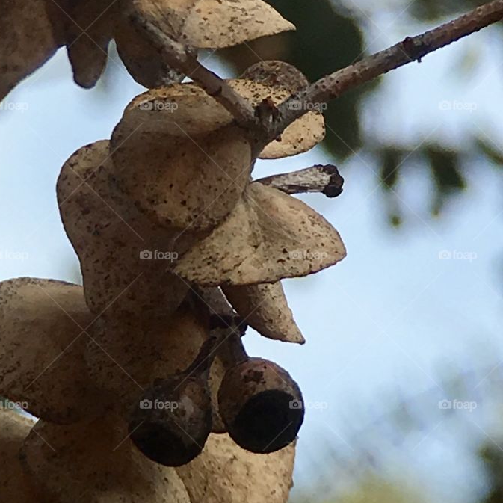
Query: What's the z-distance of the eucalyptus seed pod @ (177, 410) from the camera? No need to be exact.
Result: Approximately 6 inches.
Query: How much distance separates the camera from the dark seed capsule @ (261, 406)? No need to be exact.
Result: Estimated at 6 inches.
